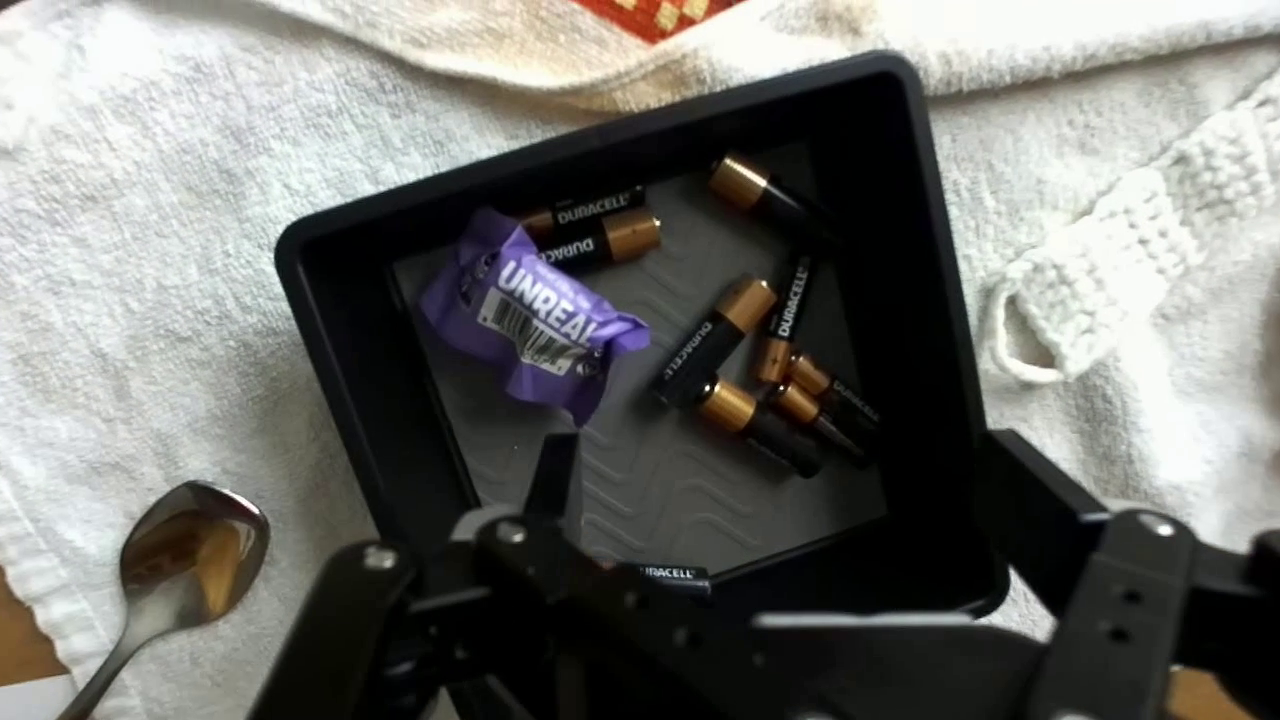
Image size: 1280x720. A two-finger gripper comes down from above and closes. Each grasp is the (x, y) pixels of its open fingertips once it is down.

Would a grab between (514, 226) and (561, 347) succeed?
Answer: No

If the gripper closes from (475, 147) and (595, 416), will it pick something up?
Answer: Yes

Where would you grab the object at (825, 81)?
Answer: [[460, 408], [669, 262]]

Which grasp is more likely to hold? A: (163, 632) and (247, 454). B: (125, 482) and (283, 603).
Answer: B

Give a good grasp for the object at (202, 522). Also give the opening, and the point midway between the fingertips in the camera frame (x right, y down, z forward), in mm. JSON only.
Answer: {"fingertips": [[105, 507], [276, 607]], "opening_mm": 61, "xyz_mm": [-145, 63, 237]}

